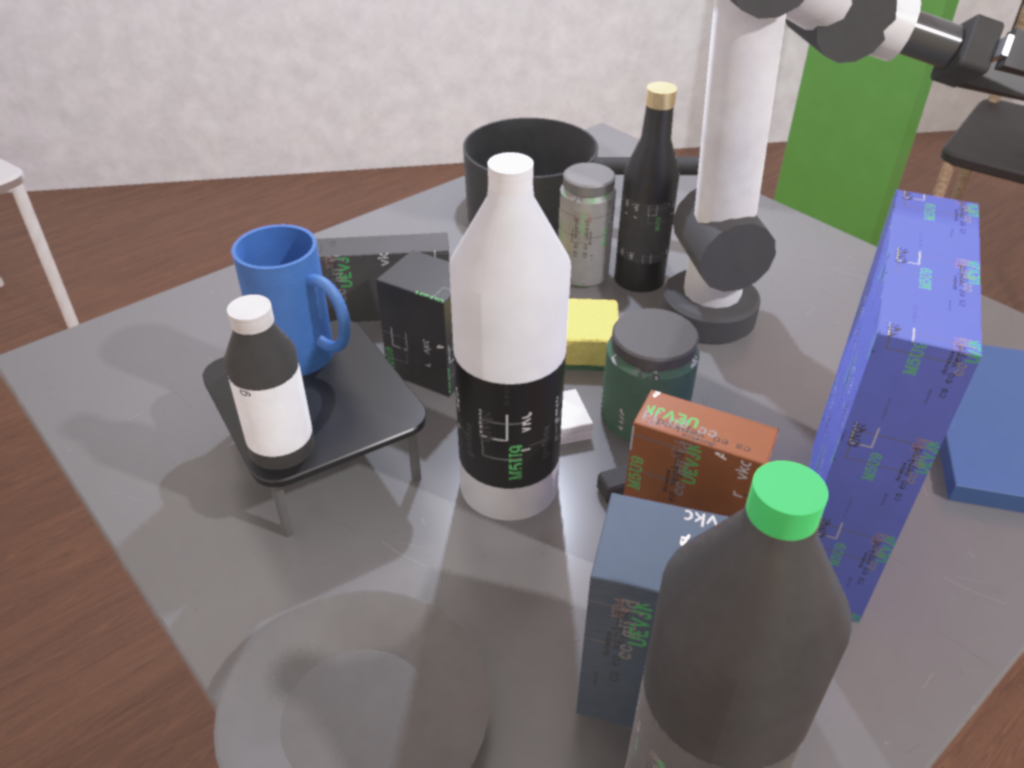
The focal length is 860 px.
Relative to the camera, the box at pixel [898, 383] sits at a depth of 0.527 metres.
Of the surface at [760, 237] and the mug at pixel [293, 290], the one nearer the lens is the mug at pixel [293, 290].
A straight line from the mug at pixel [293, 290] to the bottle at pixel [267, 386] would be 0.116 metres long.
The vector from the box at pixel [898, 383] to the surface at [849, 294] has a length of 0.515 metres.
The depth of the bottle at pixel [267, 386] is 0.626 metres.
